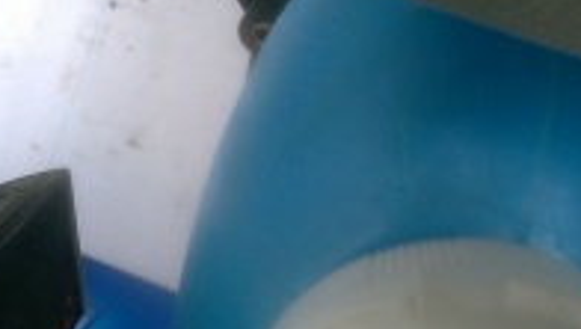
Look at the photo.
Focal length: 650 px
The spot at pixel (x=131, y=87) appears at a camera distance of 14.0in.
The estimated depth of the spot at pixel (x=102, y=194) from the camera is 14.7in.
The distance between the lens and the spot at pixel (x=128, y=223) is 14.8in.
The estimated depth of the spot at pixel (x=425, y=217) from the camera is 2.5in.
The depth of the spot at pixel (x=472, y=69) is 2.6in.
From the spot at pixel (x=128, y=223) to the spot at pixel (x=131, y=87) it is 3.1in.
